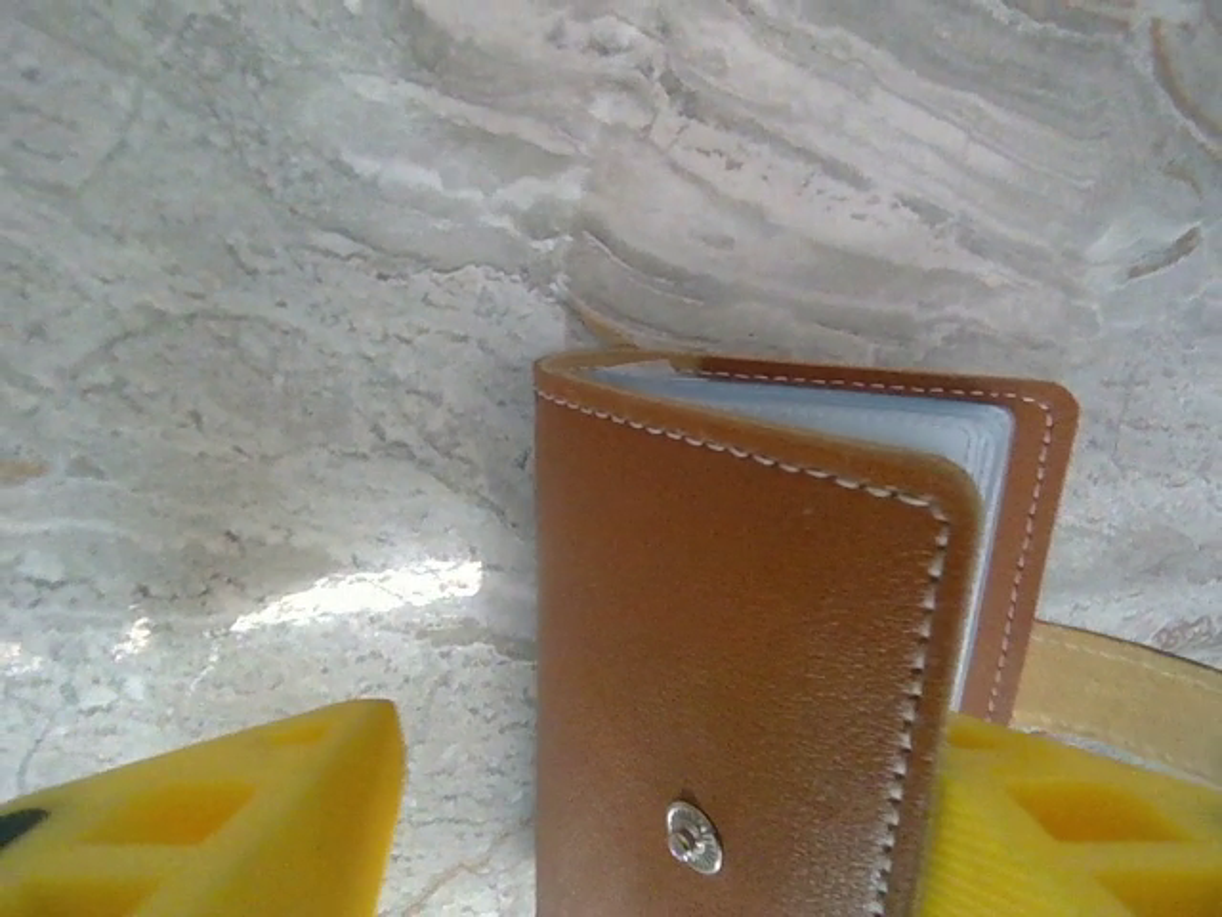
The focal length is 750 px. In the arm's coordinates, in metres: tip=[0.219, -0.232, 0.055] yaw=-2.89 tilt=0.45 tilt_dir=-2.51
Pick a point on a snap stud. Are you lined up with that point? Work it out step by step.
Snap stud: at (694, 835)
Spot straight below the gripper: (630, 741)
Error right in the image ≈ 0.005 m
Error up in the image ≈ -0.009 m
Image right, in the arm's axes = (cos(yaw), sin(yaw)) = (cos(-2.89), sin(-2.89)) = (-0.969, -0.249)
Image up, in the arm's axes = (-sin(yaw), cos(yaw)) = (0.249, -0.969)
Move = error right × image right + error up × image up = 0.005 × (-0.969, -0.249) + (-0.009) × (0.249, -0.969) = (-0.007, 0.007) m
Target = tip + move = (0.219, -0.232) + (-0.007, 0.007) = (0.212, -0.225) m
Length of the move = √((-0.007)² + 0.007²) = 0.010 m
Lined up (within 0.02 m)? 0.010 < 0.02, so yes
